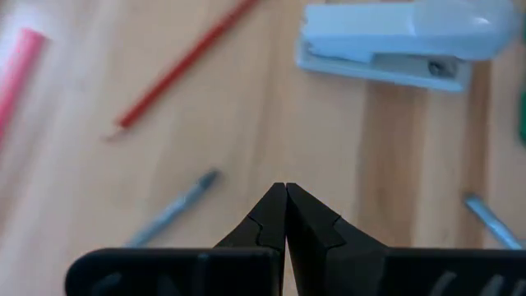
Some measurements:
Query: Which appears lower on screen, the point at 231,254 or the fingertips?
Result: The point at 231,254.
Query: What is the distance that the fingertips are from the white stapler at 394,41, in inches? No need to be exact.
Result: 5 inches.
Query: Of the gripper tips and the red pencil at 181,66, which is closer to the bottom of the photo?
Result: The gripper tips.
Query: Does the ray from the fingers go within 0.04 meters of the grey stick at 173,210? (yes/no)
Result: No.
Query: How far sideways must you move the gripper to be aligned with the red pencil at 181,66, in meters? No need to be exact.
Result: Left by 0.07 meters.
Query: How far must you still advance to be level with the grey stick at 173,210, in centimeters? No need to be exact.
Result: 5 centimeters.
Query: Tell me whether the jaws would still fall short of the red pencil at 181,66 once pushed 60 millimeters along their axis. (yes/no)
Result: Yes.
